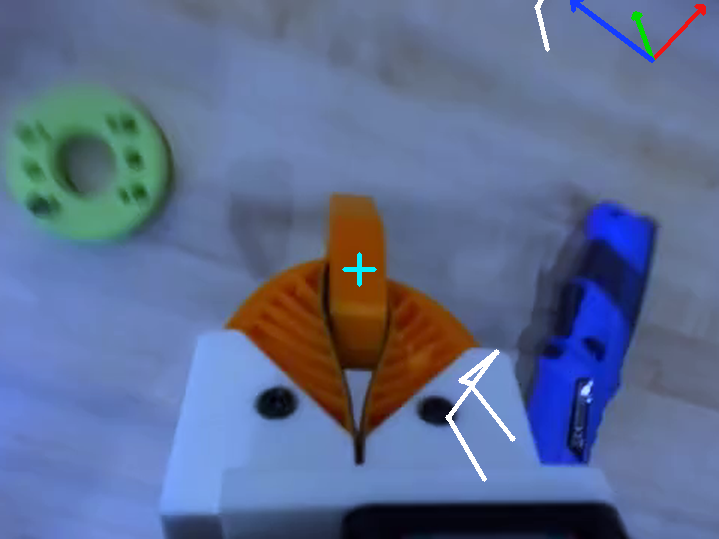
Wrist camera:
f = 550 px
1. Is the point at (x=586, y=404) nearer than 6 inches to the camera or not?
nope
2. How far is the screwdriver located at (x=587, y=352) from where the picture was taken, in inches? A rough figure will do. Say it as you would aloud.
thirteen inches
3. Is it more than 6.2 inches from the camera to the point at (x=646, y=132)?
yep
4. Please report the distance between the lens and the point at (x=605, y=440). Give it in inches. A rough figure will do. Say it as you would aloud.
fifteen inches
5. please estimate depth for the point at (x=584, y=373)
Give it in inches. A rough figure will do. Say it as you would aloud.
thirteen inches
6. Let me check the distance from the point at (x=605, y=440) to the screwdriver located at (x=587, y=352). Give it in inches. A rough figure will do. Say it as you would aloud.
four inches
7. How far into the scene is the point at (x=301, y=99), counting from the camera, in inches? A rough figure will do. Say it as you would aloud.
thirteen inches
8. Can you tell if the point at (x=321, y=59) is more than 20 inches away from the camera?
nope
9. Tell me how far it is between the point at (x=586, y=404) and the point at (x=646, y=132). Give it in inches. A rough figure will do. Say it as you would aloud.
seven inches
